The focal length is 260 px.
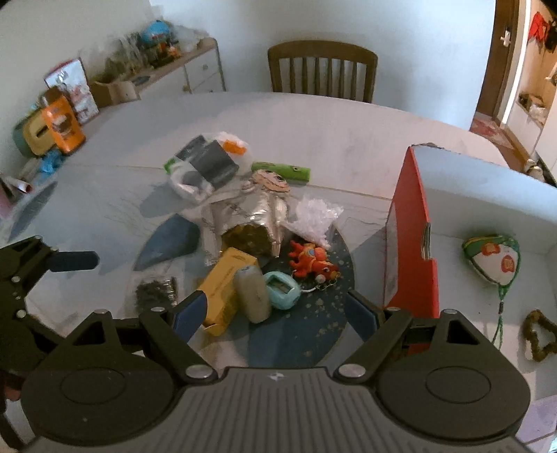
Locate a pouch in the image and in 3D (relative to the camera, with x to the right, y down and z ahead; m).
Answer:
(493, 258), at (0.216, 0.028, 0.188)

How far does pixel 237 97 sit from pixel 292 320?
486 mm

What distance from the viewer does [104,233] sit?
0.988 ft

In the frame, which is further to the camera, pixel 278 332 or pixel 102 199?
pixel 102 199

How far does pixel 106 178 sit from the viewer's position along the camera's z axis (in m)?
0.38

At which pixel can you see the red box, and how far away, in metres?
(413, 244), 0.163 metres

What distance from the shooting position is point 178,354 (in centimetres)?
6.0

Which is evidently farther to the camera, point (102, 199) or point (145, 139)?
point (145, 139)

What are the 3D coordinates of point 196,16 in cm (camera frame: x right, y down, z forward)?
(-37.6, -101.1, 86.9)

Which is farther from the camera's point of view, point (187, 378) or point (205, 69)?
point (205, 69)

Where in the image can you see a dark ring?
(540, 335)

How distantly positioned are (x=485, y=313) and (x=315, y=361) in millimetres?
181

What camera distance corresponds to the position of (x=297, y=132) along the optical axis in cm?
40.0

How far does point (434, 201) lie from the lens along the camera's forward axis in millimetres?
230

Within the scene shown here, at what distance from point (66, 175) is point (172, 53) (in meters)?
0.75

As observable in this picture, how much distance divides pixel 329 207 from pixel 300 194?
0.169ft

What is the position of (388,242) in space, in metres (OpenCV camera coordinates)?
(0.112, 0.012, 0.240)

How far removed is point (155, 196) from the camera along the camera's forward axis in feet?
1.10

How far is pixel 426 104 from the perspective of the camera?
0.93m

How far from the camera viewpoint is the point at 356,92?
937 millimetres
